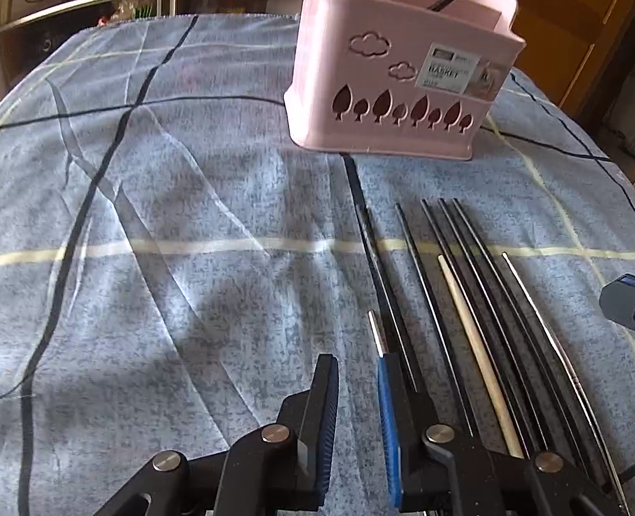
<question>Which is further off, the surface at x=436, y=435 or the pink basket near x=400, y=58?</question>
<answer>pink basket near x=400, y=58</answer>
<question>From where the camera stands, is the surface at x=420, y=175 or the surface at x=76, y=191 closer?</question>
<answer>surface at x=76, y=191</answer>
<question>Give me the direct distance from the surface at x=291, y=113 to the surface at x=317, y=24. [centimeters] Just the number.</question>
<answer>8.3</answer>
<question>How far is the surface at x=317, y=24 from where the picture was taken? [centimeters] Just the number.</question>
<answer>17.7</answer>
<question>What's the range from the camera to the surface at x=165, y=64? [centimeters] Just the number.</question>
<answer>30.1</answer>
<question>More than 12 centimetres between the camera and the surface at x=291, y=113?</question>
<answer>Yes.</answer>
